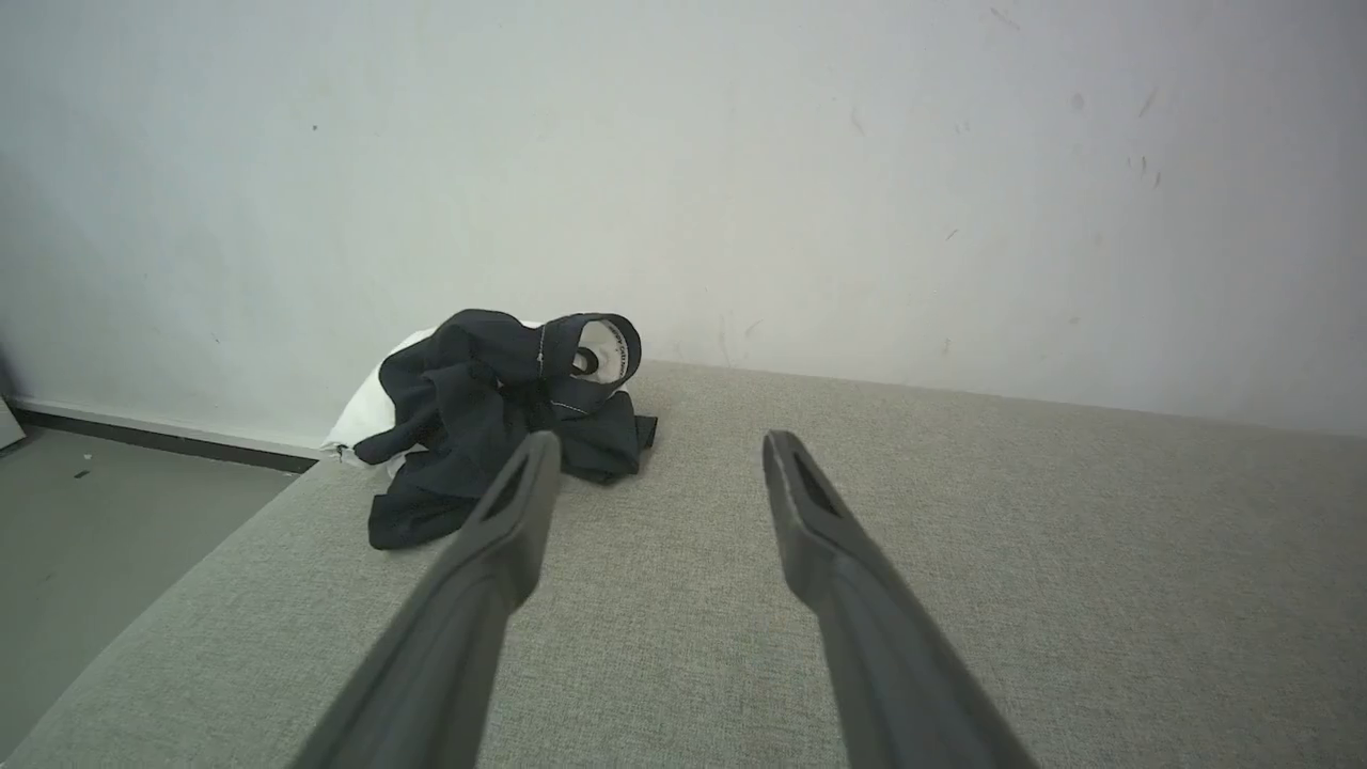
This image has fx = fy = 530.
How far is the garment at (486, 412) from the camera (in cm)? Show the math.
Actual size ≈ 18.7 cm
Edge pixels: (355, 455), (639, 363)
Size in pixels = √((639 - 355)² + (455 - 363)²) = 299 px
Distance = focal length · actual size / size in pixels = 530 · 18.7 / 299 = 33.1 cm
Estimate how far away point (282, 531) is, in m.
0.335
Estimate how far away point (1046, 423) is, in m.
0.436
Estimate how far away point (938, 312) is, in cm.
60.5
